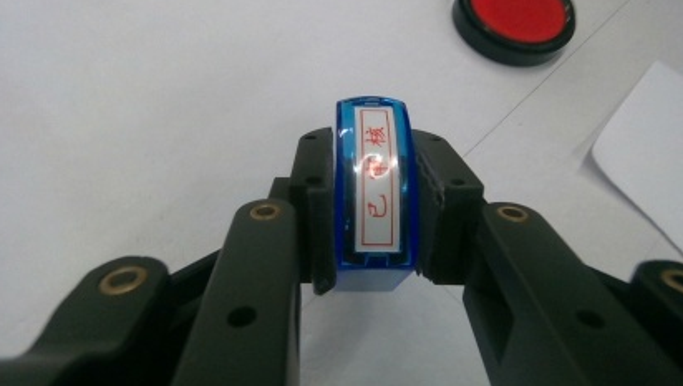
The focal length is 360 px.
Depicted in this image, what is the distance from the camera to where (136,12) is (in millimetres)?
195

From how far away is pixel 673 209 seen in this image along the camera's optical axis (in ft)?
0.570

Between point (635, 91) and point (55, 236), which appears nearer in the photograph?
point (55, 236)

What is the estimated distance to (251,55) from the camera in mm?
190

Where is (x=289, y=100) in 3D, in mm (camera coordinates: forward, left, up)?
(181, 26, 47)

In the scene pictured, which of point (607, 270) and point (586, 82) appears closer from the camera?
point (607, 270)

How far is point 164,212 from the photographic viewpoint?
0.508 ft

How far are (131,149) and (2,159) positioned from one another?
5.3 cm

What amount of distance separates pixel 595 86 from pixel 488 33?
0.070 m

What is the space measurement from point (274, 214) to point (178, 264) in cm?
8.9

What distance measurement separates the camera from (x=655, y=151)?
18.6cm

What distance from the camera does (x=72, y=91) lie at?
173mm

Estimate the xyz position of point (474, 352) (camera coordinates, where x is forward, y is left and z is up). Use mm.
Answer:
(143, -54, -64)

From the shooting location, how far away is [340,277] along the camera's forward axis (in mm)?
105

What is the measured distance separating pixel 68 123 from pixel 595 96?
271mm

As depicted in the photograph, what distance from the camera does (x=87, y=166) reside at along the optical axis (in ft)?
0.524

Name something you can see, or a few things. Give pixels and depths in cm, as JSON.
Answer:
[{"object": "blue stamp", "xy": [373, 194], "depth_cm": 9.8}]

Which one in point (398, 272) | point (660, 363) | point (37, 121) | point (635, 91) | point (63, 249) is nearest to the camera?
point (660, 363)
